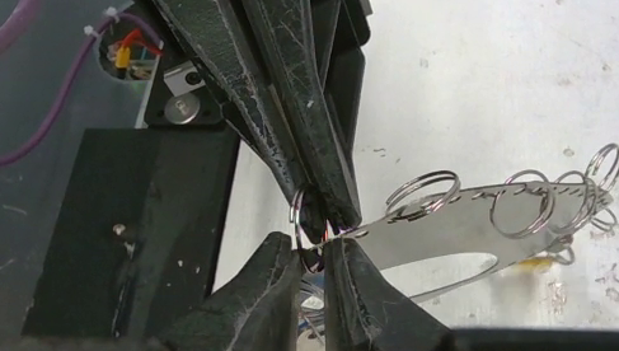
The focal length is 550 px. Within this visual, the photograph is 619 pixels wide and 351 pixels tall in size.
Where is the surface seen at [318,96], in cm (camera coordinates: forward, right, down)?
(14.3, 0.2, -2.1)

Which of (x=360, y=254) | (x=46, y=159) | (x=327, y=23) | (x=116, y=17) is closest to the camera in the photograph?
(x=360, y=254)

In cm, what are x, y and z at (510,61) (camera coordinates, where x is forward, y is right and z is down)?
(41.7, 15.3, -8.7)

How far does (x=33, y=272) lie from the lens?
417 mm

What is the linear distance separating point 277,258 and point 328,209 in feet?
0.09

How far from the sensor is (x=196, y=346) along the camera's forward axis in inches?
3.01

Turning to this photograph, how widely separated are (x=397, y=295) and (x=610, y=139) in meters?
0.34

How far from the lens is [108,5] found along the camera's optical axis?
0.53 m

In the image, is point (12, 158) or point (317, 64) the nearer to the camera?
point (317, 64)

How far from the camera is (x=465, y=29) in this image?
438 millimetres

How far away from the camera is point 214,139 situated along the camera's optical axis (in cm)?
43.5

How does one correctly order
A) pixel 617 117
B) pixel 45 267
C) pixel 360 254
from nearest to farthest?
pixel 360 254, pixel 617 117, pixel 45 267

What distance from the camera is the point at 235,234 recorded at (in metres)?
0.40

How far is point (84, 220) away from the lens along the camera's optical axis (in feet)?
1.40

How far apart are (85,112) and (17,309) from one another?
170 millimetres

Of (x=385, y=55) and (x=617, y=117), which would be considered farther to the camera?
(x=385, y=55)

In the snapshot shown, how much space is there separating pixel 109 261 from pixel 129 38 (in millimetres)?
194

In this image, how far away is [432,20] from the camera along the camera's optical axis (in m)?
0.45

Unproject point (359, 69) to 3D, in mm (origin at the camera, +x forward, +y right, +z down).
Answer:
(192, 17, -37)

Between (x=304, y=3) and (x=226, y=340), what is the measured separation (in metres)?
0.10

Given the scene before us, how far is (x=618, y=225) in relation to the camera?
34.8 cm

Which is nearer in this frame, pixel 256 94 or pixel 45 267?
pixel 256 94

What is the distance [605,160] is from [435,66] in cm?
14.1
